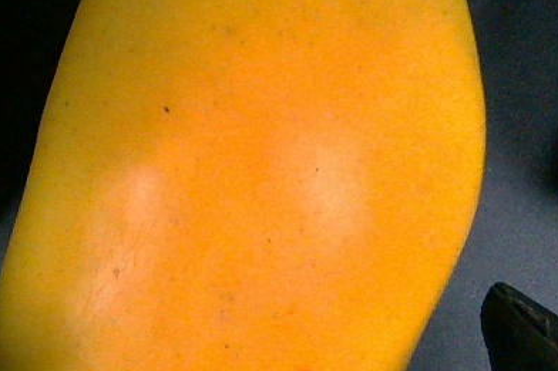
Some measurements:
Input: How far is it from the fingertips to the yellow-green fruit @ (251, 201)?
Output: 0.040 meters
